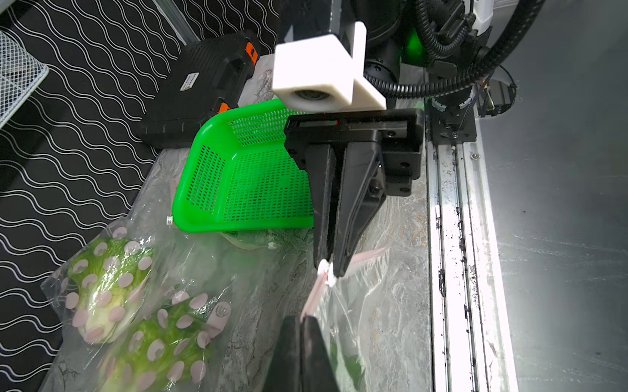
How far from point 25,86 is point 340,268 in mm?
581

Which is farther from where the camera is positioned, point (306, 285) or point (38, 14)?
point (38, 14)

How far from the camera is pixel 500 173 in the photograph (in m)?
0.425

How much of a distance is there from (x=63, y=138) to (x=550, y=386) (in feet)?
3.062

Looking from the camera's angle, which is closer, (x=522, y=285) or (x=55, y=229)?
(x=522, y=285)

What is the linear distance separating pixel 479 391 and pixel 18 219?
83.3 centimetres

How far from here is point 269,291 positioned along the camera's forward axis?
0.448 m

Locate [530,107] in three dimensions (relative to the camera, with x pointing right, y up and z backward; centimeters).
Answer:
(38.5, 14.9, -46.0)

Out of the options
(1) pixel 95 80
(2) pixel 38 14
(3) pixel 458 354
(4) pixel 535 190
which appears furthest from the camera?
(1) pixel 95 80

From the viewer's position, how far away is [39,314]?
513mm

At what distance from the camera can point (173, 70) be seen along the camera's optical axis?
76.8 cm

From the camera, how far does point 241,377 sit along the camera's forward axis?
0.399m

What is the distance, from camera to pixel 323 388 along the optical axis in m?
0.063

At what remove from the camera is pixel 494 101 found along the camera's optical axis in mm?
475

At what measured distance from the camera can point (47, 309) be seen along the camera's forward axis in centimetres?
52.4

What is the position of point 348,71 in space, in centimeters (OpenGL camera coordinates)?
(1.4, 5.1, -10.8)

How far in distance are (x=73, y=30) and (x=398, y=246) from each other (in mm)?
834

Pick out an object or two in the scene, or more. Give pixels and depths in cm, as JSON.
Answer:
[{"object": "chinese cabbages", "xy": [105, 288], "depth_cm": 44.6}]
